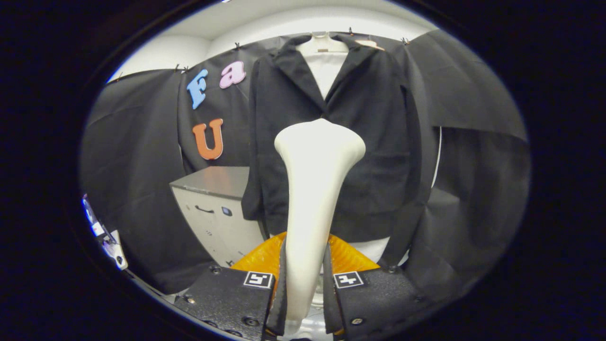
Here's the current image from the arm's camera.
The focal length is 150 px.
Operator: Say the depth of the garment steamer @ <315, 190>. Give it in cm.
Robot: 12.0 cm
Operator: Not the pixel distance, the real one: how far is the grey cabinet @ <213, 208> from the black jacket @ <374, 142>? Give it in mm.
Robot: 557 mm
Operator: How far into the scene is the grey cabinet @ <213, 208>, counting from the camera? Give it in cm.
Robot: 46.7 cm
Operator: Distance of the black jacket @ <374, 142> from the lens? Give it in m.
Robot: 0.290 m
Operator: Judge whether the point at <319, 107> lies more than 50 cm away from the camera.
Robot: no
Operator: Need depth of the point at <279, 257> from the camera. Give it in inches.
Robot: 3.6 in
